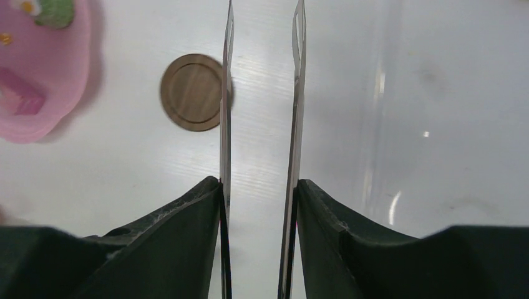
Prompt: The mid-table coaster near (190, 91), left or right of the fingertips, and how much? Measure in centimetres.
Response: My estimate is 8.2 cm left.

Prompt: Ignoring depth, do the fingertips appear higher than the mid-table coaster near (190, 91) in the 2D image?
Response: No.

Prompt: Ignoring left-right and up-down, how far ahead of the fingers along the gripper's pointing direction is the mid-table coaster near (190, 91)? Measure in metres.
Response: Around 0.170 m to go.

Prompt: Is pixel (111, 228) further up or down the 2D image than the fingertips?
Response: Pixel (111, 228) is further down in the 2D image.

